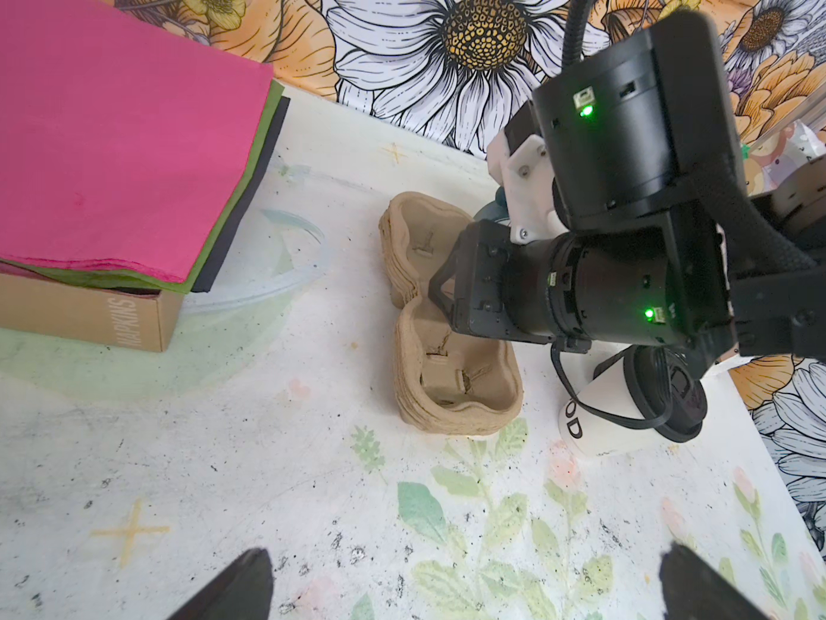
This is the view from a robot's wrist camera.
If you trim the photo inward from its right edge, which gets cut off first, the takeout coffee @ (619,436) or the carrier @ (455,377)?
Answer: The takeout coffee
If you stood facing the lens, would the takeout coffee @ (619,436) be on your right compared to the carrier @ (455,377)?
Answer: No
